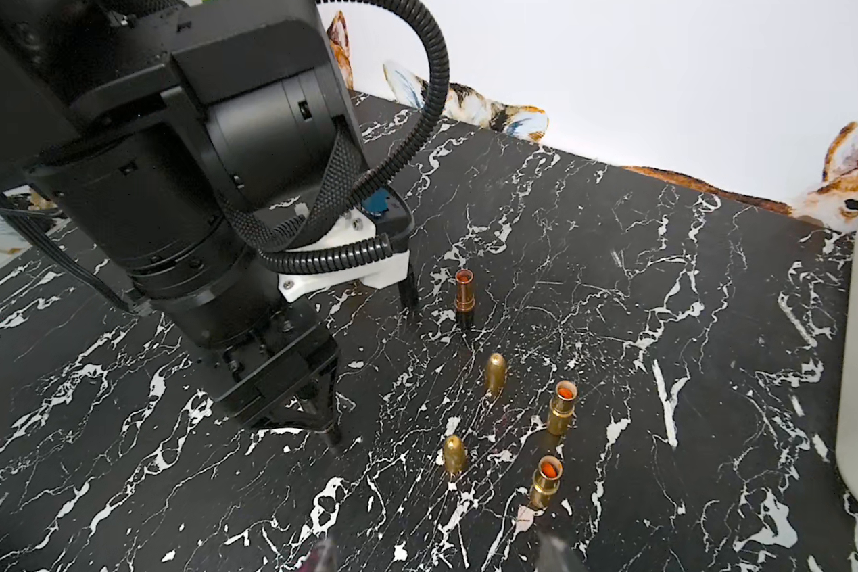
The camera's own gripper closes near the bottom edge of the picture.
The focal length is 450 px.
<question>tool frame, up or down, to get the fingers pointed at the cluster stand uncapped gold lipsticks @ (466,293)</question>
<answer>Down</answer>
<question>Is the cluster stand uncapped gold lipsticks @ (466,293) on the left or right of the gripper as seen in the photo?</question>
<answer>Right</answer>
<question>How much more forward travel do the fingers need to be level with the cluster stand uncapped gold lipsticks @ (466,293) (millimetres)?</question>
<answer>325 mm</answer>
